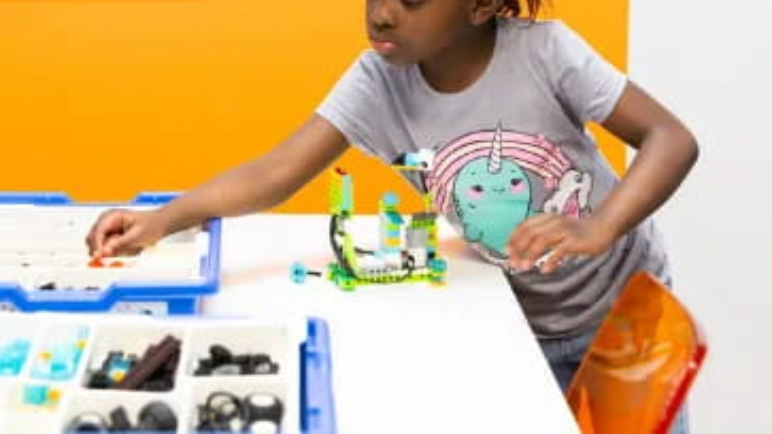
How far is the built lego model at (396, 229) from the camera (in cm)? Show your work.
Endpoints: (291, 268), (447, 268)
True size ≈ 18.7 cm
Size in pixels = 447 - 291 = 156 px
Focal length ≈ 1160 px
Depth = focal length · true size / size in pixels = 1160 · 18.7 / 156 = 139.1 cm
